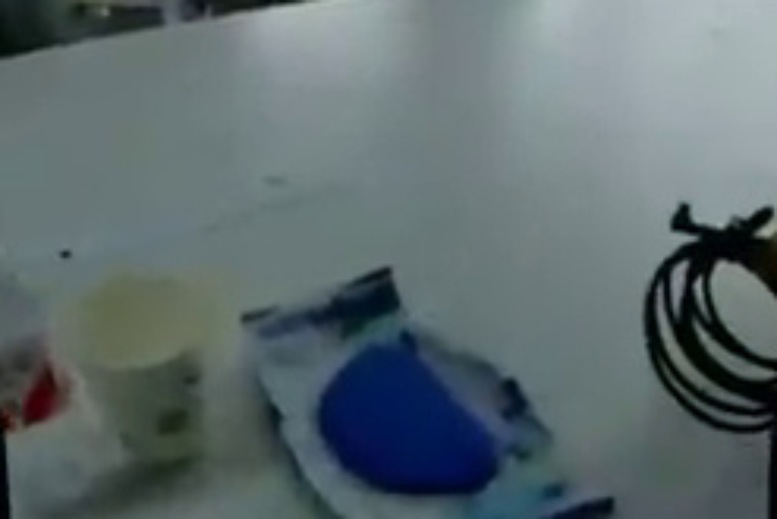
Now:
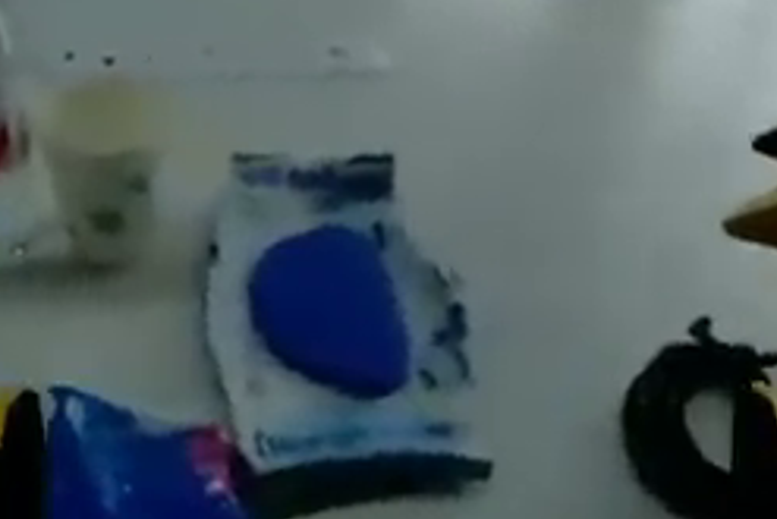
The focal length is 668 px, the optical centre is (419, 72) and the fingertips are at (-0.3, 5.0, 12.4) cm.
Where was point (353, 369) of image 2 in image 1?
[454, 472]
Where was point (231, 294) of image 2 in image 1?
[312, 447]
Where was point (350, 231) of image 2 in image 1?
[383, 348]
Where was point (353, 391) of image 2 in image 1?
[463, 489]
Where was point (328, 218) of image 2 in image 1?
[358, 344]
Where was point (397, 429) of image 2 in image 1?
[521, 505]
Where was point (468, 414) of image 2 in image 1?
[568, 467]
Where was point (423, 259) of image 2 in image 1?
[456, 351]
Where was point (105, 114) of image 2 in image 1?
[138, 319]
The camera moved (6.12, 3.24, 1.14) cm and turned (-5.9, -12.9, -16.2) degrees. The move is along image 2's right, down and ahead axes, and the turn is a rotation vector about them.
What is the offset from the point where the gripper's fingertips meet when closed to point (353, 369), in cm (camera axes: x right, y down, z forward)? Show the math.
Same point in image 1: (454, 472)
Lens distortion: large, but it has little effect on this depth
Corrected for the turn = (454, 472) rotated by (5.9, 12.9, 16.2) degrees = (499, 405)
Parallax in x = 499 − 353 = 146 px
Pixels from centre = 499 − 419 = 80 px
Depth = (focal length × move right − pixels from centre × move ahead) / parallax = (668 × 6.12 − 80 × 1.14) / 146 = (4088.16 − 91.2) / 146 = 3996.96 / 146 = 27.4 cm
Right of the camera ≈ -2.9 cm
Down from the camera ≈ 13.1 cm
Offset = (right, down, depth) − fingertips = (-2.9, 13.1, 27.4) − (-0.3, 5.0, 12.4) = (-2.6, 8.1, 15.0) cm
Between the fingers? no
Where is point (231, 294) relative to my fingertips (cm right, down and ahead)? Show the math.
Same point in image 1: (312, 447)
Lens distortion: too large to triangulate
Depth ≈ 30.3 cm
Right of the camera ≈ -9.2 cm
Down from the camera ≈ 10.7 cm
Offset = (right, down, depth) − fingertips = (-9.2, 10.7, 30.3) − (-0.3, 5.0, 12.4) = (-8.9, 5.7, 17.9) cm
Between the fingers? no
